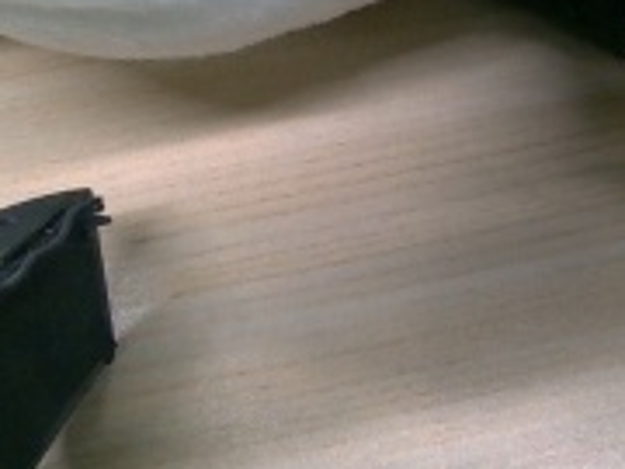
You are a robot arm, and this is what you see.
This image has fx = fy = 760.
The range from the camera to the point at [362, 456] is 9.6 centimetres.
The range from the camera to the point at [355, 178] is 10.9 centimetres.
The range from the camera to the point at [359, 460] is 9.6 centimetres.
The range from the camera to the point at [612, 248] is 10.1 centimetres.
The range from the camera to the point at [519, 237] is 10.3 centimetres.
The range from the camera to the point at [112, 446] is 10.0 centimetres.
